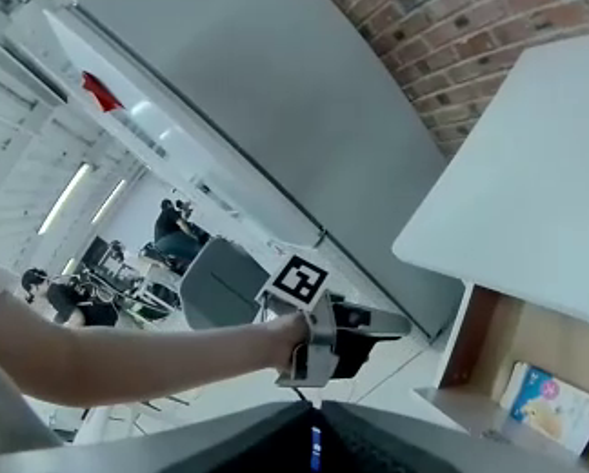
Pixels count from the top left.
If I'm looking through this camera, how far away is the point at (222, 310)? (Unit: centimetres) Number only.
122.2
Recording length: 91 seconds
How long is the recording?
91 seconds
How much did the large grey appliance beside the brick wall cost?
The photo can't tell us what the appliance cost.
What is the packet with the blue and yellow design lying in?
The open wooden drawer
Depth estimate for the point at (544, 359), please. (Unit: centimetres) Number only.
30.6
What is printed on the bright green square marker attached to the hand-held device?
The square marker is black and white, not bright green, and it shows a blocky pattern.
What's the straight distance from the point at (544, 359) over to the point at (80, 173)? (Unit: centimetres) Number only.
513.6
